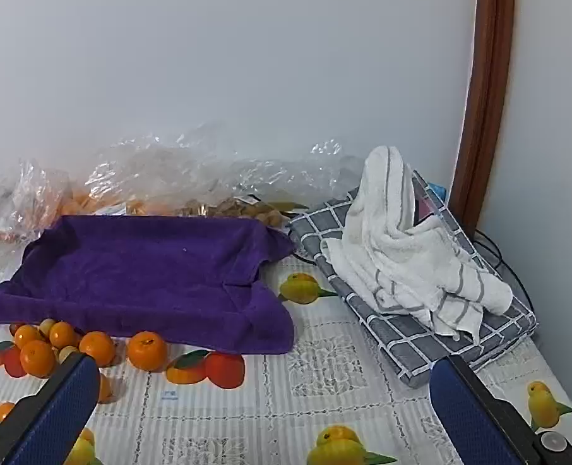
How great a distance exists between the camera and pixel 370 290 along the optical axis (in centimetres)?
44.9

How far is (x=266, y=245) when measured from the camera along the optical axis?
1.731ft

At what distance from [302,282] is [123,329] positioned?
0.238 meters

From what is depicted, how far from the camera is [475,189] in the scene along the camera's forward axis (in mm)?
689

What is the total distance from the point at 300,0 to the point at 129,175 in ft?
1.313

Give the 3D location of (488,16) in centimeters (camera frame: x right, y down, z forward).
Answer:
(35.7, -37.7, 53.7)

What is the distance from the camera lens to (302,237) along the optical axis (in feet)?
1.793

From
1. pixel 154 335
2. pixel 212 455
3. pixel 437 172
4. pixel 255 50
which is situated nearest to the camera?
pixel 212 455

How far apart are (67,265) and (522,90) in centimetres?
77.7

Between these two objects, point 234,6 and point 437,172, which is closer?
point 234,6

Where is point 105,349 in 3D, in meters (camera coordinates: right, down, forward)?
(-0.188, 0.122, 0.363)

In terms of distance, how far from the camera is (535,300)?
20.94 inches

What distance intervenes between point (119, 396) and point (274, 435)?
0.521 feet

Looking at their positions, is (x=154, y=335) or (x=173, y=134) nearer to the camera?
(x=154, y=335)

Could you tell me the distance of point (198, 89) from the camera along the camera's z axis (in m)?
0.607

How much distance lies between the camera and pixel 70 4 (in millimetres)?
499

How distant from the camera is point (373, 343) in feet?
1.390

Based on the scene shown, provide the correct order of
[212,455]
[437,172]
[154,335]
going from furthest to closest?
[437,172]
[154,335]
[212,455]

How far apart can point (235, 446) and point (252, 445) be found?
1.5 centimetres

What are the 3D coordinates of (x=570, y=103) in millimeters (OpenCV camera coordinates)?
(417, -190, 433)

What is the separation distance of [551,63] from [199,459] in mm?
688

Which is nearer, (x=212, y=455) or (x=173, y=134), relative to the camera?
(x=212, y=455)

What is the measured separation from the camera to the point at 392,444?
0.310 meters
